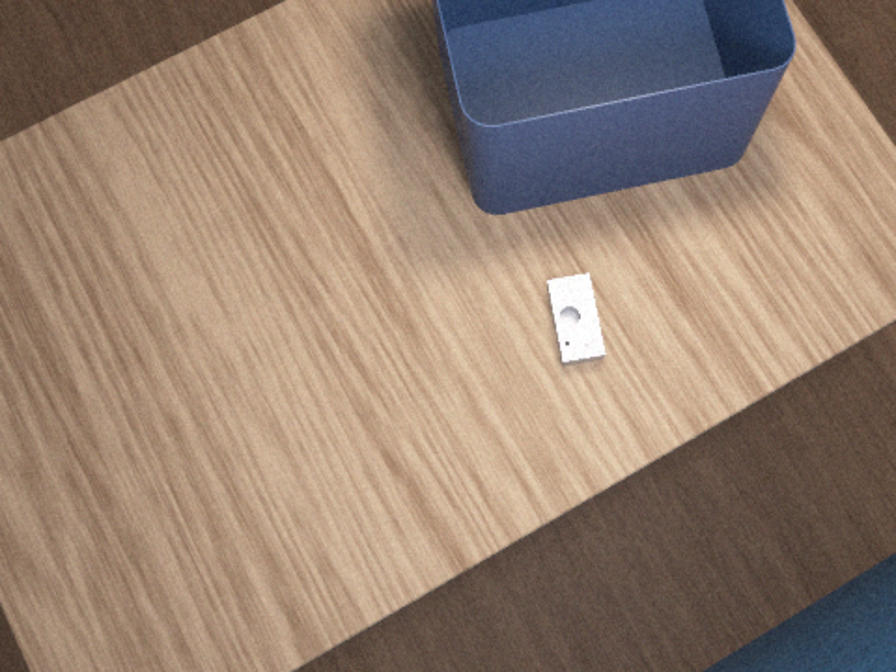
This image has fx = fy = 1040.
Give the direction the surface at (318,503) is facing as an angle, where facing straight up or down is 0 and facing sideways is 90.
0 degrees
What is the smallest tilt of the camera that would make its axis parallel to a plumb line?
14 degrees
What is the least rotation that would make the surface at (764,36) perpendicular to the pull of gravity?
90 degrees
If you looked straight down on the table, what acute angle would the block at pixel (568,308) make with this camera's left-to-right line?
81 degrees
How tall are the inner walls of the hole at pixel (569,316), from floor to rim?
2.2 centimeters
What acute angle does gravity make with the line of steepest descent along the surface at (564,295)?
89 degrees
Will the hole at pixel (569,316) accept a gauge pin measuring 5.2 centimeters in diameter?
nope
